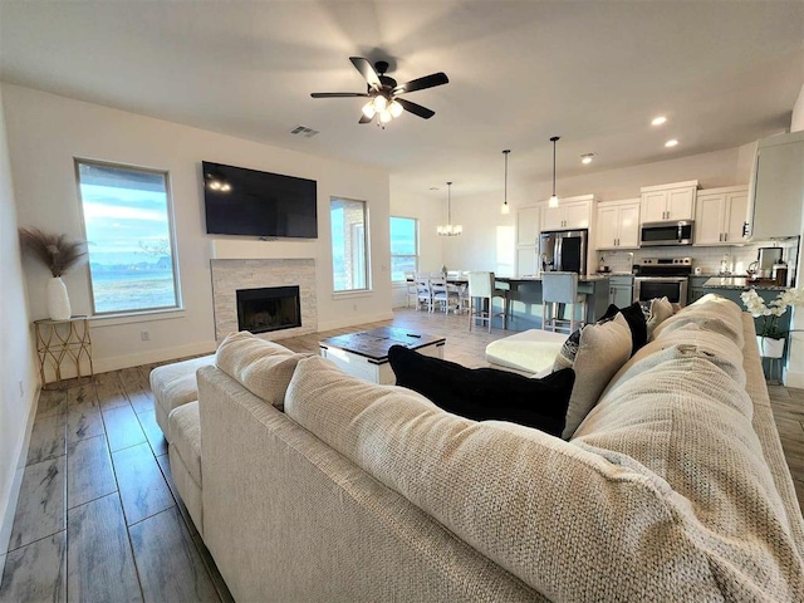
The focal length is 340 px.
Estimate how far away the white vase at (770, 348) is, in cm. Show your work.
Edges: (757, 345), (784, 345)
Real size ≈ 23.8 cm
Size in the image = 784 - 757 = 27 px
Depth = focal length * real size / size in the image = 340 * 23.8 / 27 = 299.7 cm
